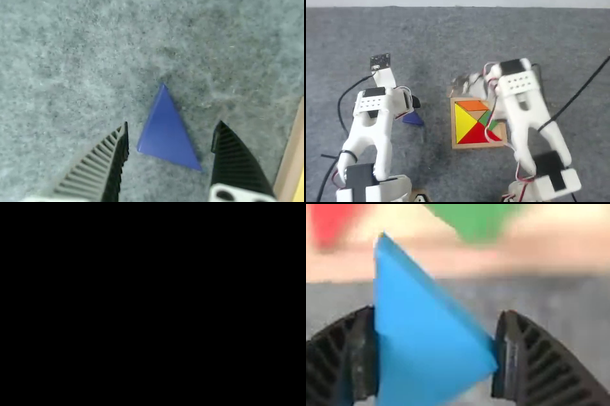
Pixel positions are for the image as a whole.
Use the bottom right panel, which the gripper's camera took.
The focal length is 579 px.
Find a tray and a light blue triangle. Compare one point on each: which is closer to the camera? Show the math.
Tray: at (472, 265), depth ≈ 18.3 cm
Light blue triangle: at (414, 373), depth ≈ 12.4 cm
Comparison: 12.4 < 18.3
Closer to the camera: light blue triangle
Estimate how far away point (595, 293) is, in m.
0.197
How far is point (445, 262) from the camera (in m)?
0.183
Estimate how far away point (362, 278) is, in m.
0.186
